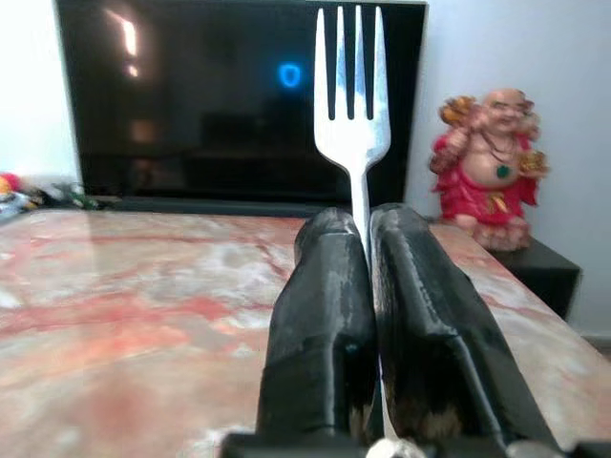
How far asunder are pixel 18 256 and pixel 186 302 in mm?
316

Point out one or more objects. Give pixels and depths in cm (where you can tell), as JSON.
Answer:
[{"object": "dark screen", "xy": [238, 96]}, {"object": "fork", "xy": [353, 143], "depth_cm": 11.2}, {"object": "red figurine", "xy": [489, 167], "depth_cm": 107.5}]

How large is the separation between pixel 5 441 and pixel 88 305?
0.606 feet

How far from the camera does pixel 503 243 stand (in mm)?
1099

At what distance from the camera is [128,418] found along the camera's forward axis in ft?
0.924

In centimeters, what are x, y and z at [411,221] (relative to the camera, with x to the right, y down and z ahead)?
(2.4, -0.1, 8.5)

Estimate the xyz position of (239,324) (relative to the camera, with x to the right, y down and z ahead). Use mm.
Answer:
(-70, 103, 403)

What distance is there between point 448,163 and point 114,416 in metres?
1.014

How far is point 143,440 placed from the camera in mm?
264

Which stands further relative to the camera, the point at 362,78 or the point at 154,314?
the point at 154,314

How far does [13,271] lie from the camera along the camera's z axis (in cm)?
51.4

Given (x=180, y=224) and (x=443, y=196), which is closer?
(x=180, y=224)

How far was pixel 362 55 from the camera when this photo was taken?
12.7cm

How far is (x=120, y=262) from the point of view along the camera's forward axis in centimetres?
54.9

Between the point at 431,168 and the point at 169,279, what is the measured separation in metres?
0.831

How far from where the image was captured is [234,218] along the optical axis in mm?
787

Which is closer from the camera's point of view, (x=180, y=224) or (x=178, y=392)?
(x=178, y=392)

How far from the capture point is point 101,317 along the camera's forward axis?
16.14 inches
